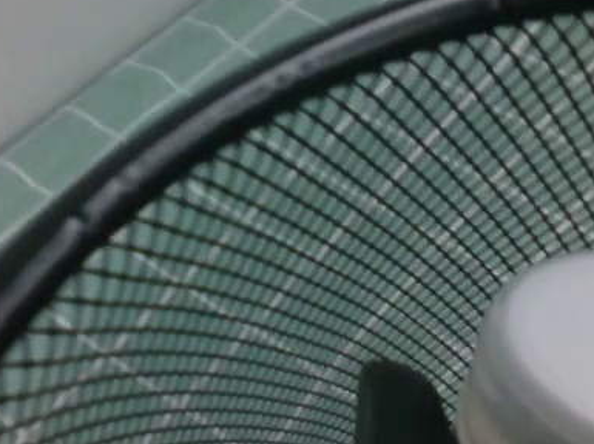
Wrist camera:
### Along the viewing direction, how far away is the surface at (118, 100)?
500 millimeters.

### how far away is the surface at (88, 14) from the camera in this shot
504 millimeters.

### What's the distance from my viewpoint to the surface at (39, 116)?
503 millimeters.

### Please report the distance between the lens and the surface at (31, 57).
483 millimeters.

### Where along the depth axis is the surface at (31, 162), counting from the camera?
470 millimeters.

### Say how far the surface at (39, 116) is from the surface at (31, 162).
43 millimeters.

